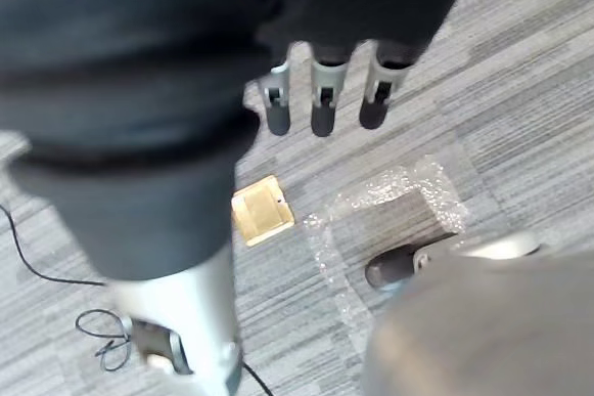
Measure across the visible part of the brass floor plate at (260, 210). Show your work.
Actual span ≈ 11.5 cm
Edges: (249, 186), (272, 234)
Span in the image = √((272 - 249)² + (234 - 186)²) = 53 px
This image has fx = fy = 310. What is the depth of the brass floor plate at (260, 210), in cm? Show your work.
Depth = focal length · actual span / span in the image = 310 · 11.5 / 53 = 67.3 cm
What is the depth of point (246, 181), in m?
0.69
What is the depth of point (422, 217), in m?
0.62
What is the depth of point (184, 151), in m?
0.10
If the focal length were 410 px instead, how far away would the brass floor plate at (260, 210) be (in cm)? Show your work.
Depth = focal length · actual span / span in the image = 410 · 11.5 / 53 = 89.0 cm
